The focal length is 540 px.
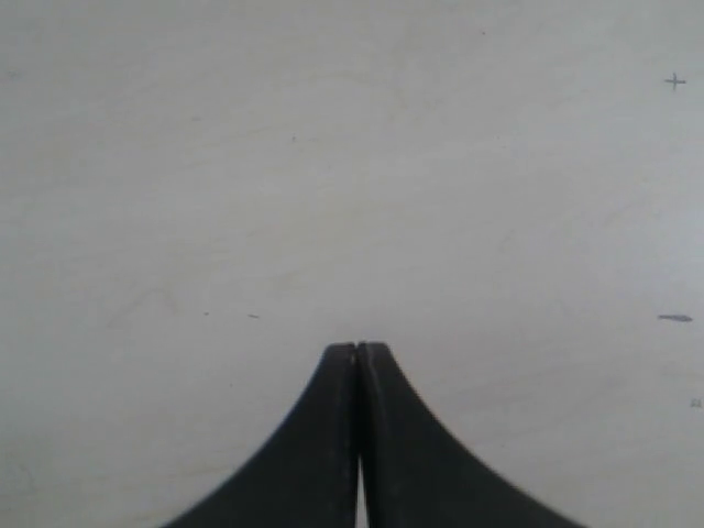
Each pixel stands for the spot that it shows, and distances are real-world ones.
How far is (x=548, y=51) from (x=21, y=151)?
228 mm

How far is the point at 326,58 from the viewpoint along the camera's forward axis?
0.24 metres

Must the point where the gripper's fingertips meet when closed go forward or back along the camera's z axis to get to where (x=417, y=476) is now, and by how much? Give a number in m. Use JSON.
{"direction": "back", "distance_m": 0.051}

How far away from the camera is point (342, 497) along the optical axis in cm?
6.4

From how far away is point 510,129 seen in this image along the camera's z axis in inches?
9.27

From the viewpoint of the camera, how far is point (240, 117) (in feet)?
0.75

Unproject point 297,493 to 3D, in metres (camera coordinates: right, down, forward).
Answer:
(-0.006, 0.030, 0.065)

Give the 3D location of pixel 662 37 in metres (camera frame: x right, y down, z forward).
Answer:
(0.145, -0.093, 0.253)

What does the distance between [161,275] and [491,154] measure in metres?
0.14

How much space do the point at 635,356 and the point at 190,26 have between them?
8.99 inches

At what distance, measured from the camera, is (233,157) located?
0.22m

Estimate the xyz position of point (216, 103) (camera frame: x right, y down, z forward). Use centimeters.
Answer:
(-5.6, -5.7, 22.9)

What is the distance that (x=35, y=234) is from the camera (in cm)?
20.9

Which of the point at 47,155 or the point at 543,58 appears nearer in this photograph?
the point at 47,155

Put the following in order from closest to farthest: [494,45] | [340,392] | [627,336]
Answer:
[340,392]
[627,336]
[494,45]

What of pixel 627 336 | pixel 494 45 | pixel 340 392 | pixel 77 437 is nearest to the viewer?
pixel 340 392

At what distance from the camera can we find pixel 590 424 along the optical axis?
20.5 centimetres

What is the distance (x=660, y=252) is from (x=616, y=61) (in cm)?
9.0

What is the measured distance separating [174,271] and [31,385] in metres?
0.06

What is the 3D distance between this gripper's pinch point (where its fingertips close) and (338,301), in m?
0.09

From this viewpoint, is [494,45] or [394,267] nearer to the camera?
[394,267]

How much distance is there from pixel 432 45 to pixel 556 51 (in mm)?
56

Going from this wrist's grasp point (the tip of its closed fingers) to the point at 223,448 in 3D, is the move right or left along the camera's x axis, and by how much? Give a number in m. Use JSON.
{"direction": "left", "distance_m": 0.047}

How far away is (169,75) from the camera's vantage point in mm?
231

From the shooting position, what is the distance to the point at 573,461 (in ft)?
0.66

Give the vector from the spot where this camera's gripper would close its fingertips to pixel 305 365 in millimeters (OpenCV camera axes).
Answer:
(-18, 16, 84)

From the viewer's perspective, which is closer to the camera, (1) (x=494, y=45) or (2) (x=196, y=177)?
(2) (x=196, y=177)
